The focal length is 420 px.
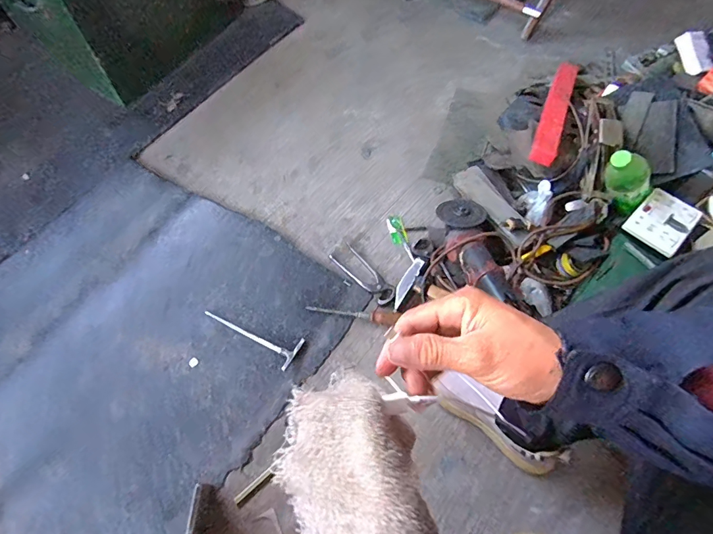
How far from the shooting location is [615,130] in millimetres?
788

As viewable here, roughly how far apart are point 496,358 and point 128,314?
27.48 inches

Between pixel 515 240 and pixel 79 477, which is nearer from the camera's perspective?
pixel 79 477

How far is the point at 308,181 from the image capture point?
0.923 meters

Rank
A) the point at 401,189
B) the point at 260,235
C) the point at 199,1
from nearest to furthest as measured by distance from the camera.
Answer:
the point at 260,235 → the point at 401,189 → the point at 199,1

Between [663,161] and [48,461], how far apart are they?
1199mm

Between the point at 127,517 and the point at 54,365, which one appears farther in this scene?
the point at 54,365

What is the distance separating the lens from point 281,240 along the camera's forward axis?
84.4 cm

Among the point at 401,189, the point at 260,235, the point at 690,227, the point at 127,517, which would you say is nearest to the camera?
the point at 127,517

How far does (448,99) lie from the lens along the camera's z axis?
109.4 cm

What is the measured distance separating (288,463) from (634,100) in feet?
3.162

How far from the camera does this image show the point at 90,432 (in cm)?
66.5

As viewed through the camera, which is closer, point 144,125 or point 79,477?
point 79,477

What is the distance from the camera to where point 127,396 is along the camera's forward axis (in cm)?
68.7

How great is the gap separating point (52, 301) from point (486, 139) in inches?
37.94

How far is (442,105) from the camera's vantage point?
108.5 centimetres

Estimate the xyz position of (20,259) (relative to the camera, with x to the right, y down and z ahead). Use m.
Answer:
(-0.642, -0.014, 0.794)

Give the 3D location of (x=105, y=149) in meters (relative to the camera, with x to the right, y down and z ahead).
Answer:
(-0.548, -0.256, 0.907)

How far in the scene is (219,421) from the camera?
673 mm

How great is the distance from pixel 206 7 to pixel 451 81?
659 mm

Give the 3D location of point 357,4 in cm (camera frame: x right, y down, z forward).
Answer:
(0.4, -74.4, 118.0)

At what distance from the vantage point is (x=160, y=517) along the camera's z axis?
607mm

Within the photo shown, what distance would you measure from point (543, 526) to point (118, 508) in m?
0.628
